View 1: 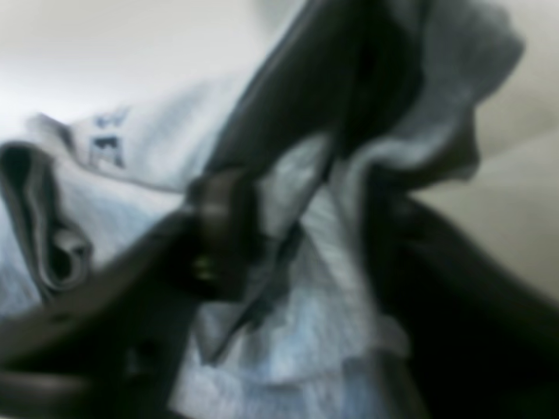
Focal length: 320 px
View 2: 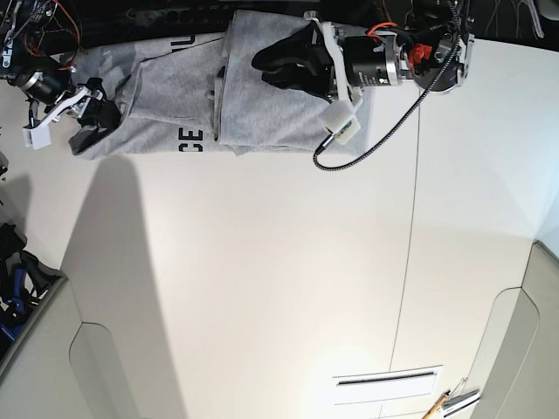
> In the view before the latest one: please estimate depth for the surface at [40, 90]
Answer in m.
0.256 metres, roughly.
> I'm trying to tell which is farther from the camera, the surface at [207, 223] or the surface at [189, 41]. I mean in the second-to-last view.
The surface at [189, 41] is further.
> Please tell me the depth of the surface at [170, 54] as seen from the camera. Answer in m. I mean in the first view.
Roughly 0.169 metres.
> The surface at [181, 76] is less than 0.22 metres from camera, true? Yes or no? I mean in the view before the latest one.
yes
